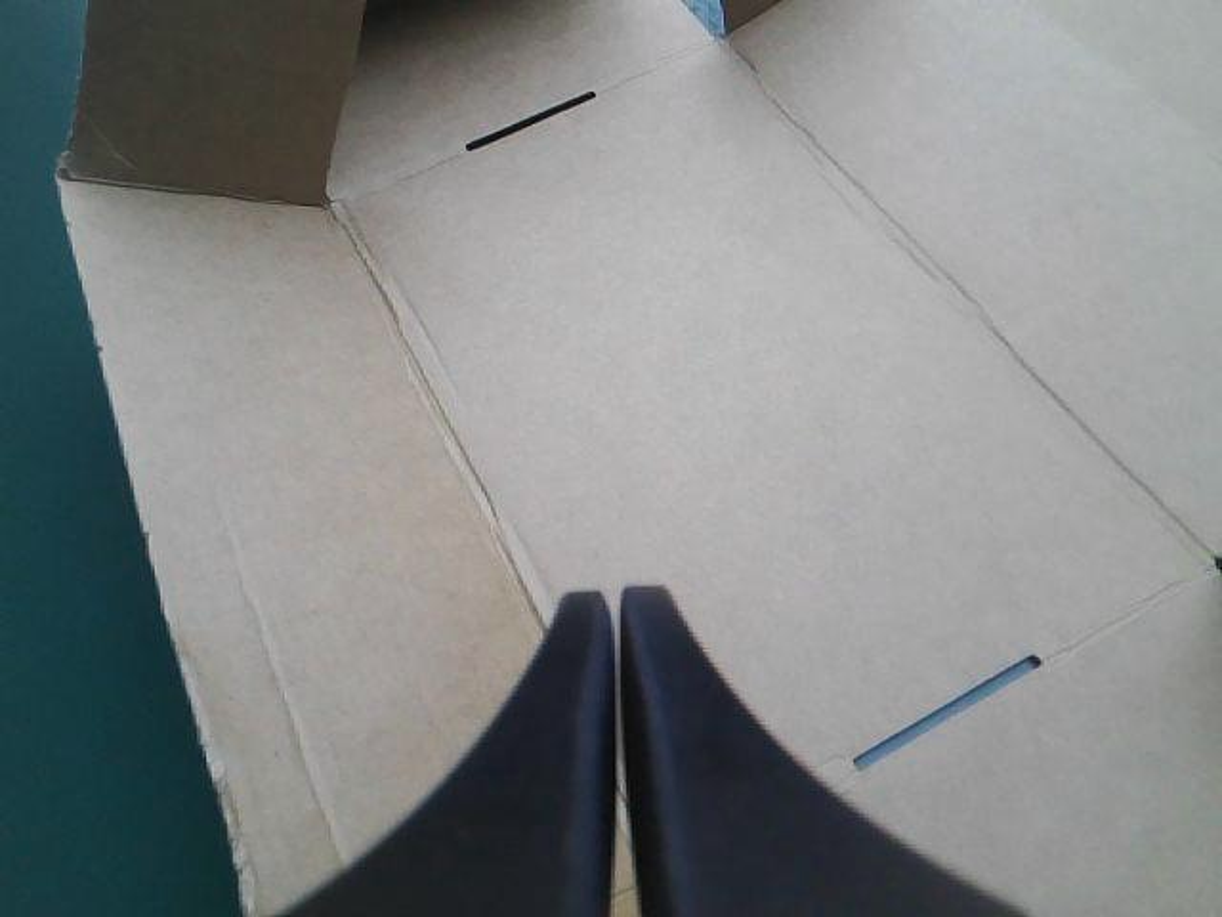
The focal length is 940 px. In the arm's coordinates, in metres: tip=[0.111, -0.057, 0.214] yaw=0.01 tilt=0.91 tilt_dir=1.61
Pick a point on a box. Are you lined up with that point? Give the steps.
Box: at (764, 383)
Where the gripper would land, going straight down: (640, 837)
Gap right in the picture: about 0.049 m
Gap up in the picture: about 0.142 m
Picture right, in the arm's axes = (cos(yaw), sin(yaw)) = (cos(0.01), sin(0.01)) = (1.000, 0.010)
Picture up, in the arm's axes = (-sin(yaw), cos(yaw)) = (-0.010, 1.000)
Move = gap right * picture right + gap up * picture up = 0.049 * (1.000, 0.010) + 0.142 * (-0.010, 1.000) = (0.048, 0.142) m
Goal = tip + move = (0.111, -0.057) + (0.048, 0.142) = (0.159, 0.085) m
Length of the move = sqrt(0.048^2 + 0.142^2) = 0.150 m
Lined up (within 0.02 m)? 0.150 >= 0.02, so no
